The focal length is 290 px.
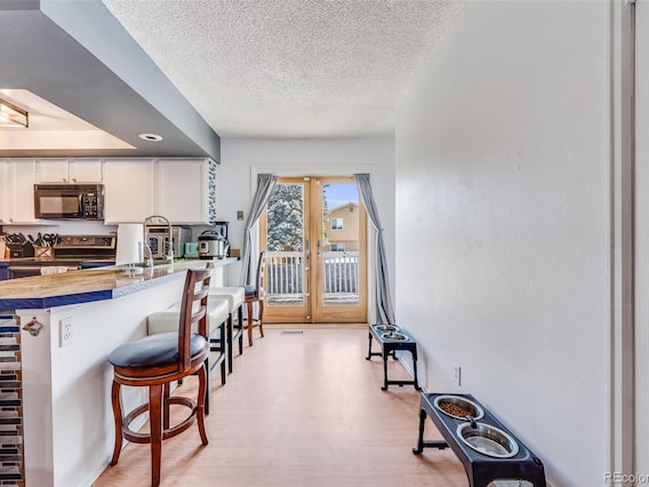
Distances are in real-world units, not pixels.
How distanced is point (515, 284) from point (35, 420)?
2.23 m

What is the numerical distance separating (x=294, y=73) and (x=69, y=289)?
2.25 metres

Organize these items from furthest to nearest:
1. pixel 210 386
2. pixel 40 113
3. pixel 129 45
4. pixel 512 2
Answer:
pixel 40 113 → pixel 210 386 → pixel 129 45 → pixel 512 2

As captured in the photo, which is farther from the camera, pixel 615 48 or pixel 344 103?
pixel 344 103

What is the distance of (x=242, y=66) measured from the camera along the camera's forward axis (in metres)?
2.36

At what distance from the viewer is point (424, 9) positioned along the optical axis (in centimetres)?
183

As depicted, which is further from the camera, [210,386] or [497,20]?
[210,386]

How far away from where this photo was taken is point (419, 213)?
2.47 meters

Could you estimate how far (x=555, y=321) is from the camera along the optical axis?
1120mm

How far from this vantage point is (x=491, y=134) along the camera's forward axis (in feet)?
4.96

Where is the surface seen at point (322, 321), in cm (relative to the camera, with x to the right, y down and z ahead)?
(-4, 115, 426)

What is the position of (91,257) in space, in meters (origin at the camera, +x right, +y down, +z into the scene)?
(-3.04, 0.19, 3.63)

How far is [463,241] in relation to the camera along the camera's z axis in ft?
5.87

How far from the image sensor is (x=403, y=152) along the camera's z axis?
9.47 feet

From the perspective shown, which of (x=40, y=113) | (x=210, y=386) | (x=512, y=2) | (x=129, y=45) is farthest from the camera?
(x=40, y=113)

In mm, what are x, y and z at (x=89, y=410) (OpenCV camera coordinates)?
(-1226, 872, 1449)

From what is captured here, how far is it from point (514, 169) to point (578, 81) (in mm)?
391

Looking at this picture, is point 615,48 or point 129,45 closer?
point 615,48

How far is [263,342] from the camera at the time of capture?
3494 mm

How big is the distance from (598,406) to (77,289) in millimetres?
2115

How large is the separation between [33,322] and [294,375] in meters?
1.92

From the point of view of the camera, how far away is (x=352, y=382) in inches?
98.7

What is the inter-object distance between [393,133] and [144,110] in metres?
2.98
